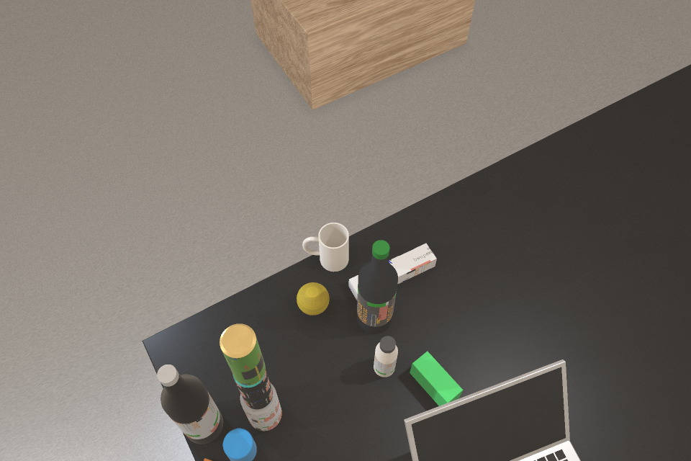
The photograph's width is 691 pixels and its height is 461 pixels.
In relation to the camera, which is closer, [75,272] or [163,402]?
[163,402]

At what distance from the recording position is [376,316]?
1.258m

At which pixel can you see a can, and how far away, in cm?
[242,354], 90.6 cm

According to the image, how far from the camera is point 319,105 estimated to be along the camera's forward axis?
2.713 metres

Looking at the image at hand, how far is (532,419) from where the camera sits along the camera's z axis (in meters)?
1.158

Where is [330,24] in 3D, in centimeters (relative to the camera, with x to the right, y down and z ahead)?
(-5.6, -77.9, 238.6)

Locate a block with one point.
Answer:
(435, 379)

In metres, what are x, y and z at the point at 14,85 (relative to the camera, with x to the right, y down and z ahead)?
(-1.463, -0.642, 2.793)

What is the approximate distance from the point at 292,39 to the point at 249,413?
1.782 metres

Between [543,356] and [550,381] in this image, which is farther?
[543,356]

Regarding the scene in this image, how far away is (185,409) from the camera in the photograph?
1050mm

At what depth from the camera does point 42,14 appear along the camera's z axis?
3.038m

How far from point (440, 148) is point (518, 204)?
3.718ft

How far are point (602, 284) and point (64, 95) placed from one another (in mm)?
2365

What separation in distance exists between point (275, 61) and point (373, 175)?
0.772 metres

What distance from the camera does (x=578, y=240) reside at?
57.30 inches

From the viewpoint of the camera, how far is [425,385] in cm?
124.9

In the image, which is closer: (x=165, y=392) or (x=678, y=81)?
(x=165, y=392)

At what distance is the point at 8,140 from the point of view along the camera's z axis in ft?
8.623
